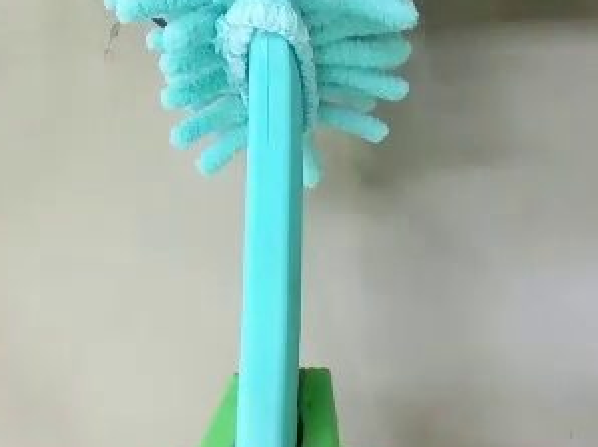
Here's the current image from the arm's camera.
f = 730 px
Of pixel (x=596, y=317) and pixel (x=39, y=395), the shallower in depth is pixel (x=596, y=317).
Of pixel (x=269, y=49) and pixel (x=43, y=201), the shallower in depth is pixel (x=269, y=49).
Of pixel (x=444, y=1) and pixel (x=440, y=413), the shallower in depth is pixel (x=440, y=413).
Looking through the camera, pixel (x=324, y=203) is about 0.275 meters away.
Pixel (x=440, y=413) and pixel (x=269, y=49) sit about 0.146 meters from each other.
